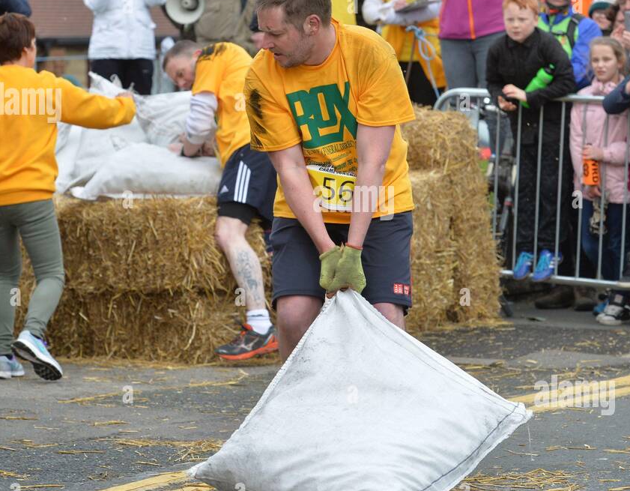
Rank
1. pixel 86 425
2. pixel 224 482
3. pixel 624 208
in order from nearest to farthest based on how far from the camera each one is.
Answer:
pixel 224 482, pixel 86 425, pixel 624 208

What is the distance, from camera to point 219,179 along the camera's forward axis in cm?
967

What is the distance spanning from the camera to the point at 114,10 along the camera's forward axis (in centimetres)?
1427

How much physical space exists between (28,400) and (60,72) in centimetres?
2796

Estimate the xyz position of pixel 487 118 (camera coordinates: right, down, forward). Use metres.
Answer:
(1.33, -0.98, 11.37)

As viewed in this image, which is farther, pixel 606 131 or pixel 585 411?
pixel 606 131

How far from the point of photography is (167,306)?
9445mm

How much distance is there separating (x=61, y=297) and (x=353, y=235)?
14.0 feet

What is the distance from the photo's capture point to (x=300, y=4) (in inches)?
212

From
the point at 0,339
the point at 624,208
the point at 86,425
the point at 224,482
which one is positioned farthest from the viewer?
the point at 624,208

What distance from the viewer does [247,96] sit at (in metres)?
5.74

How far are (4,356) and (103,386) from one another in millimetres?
697

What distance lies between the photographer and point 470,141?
1070cm

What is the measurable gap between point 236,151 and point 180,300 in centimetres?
101

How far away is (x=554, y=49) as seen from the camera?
35.5 feet

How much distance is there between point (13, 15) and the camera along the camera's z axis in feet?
28.1

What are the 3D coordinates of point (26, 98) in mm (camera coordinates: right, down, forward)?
(-1656, -844, 8541)

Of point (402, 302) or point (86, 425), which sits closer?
point (402, 302)

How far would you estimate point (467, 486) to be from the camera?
18.4ft

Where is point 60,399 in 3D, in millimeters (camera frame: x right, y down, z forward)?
(-1352, 819, 7899)

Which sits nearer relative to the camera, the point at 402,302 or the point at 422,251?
the point at 402,302

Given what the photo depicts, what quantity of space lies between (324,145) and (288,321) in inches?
27.6

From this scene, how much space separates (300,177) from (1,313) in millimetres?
3666
